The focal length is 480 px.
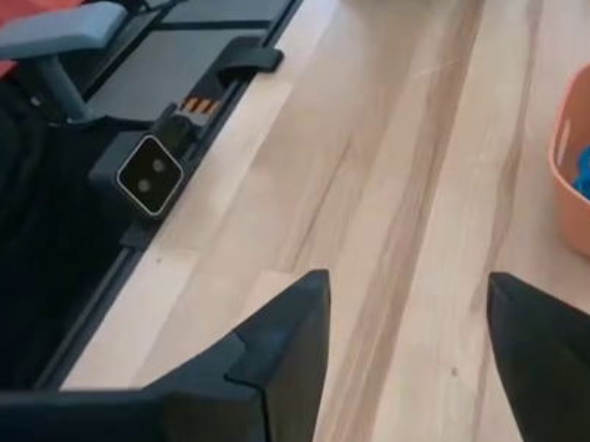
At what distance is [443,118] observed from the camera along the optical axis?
324mm

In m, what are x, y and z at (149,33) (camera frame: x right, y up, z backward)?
(-0.675, 0.890, -2.354)

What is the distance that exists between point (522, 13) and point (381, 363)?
12.06 inches

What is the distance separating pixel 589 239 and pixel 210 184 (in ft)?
0.828

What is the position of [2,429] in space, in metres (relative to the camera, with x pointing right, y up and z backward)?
(-0.021, -0.015, -0.039)

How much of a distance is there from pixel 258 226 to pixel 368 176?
0.079m

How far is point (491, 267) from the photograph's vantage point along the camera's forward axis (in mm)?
248

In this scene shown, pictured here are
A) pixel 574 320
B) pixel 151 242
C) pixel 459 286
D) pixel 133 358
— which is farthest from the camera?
pixel 151 242

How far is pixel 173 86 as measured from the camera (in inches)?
78.88

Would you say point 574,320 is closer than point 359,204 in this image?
Yes

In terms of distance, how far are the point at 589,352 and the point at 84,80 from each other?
2.463 meters

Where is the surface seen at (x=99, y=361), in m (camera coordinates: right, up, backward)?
(-0.112, -0.082, -0.300)

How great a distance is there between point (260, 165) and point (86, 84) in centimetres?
213.5

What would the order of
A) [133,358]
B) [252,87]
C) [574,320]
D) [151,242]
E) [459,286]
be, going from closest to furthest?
1. [574,320]
2. [459,286]
3. [133,358]
4. [151,242]
5. [252,87]

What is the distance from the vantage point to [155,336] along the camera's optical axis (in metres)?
0.297

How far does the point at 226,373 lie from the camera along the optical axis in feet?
0.207

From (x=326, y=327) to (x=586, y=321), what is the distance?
0.047m

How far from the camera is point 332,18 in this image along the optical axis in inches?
17.50

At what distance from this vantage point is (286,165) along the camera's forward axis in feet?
1.139

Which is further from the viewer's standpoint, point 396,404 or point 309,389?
point 396,404

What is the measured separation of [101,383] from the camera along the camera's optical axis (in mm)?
291

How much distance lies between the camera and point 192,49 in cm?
213.3
